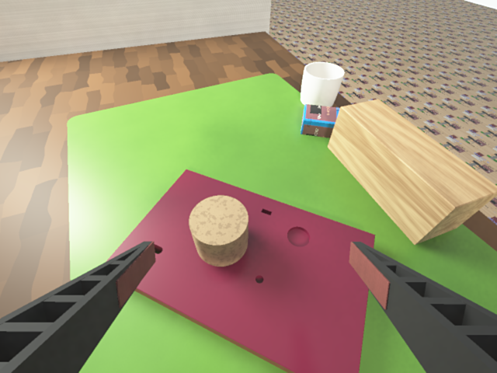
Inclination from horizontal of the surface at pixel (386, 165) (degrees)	90 deg
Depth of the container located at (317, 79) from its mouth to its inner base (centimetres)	5 cm
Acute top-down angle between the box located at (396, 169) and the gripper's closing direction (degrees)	69 deg
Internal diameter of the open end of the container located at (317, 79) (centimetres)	6 cm
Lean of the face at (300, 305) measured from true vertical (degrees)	90 deg
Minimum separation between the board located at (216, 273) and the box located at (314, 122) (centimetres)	14 cm
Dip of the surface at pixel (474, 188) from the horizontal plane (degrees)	0 deg
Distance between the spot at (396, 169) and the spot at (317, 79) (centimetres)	19 cm
